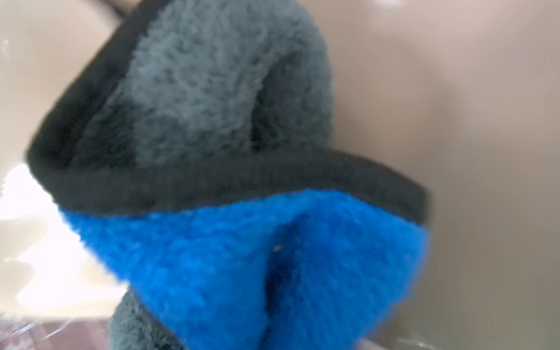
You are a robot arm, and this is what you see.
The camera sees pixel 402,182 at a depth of 7.3 centimeters.
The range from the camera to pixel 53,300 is 17.2 centimeters.
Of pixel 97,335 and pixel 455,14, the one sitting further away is pixel 97,335.
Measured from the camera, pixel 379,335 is 14.9 centimeters away.
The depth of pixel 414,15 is 12.6 centimeters.
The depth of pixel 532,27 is 12.3 centimeters.
